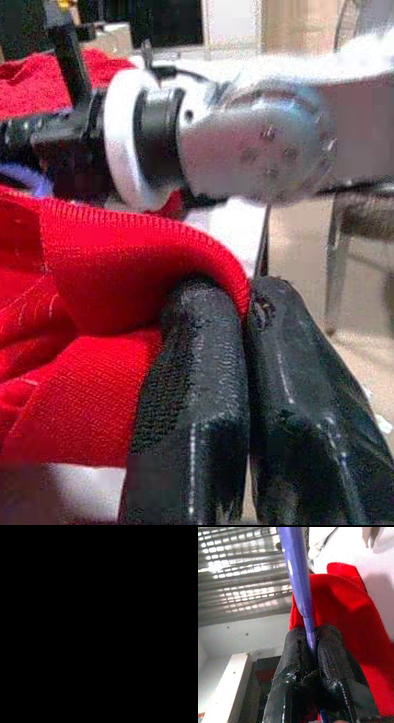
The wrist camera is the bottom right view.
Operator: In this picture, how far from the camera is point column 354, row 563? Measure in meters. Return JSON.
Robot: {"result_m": 0.234}
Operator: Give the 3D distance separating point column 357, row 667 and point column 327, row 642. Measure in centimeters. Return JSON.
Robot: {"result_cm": 1.5}
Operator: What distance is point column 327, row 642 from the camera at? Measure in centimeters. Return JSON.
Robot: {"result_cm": 7.0}
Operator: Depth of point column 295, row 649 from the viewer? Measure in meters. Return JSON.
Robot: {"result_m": 0.070}
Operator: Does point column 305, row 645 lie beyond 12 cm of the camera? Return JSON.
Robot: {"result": false}
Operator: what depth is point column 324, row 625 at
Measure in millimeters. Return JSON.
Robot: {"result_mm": 85}
